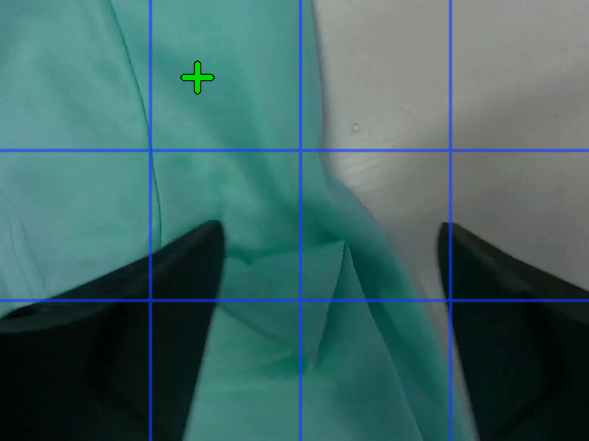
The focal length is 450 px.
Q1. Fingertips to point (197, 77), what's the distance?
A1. 95 millimeters.

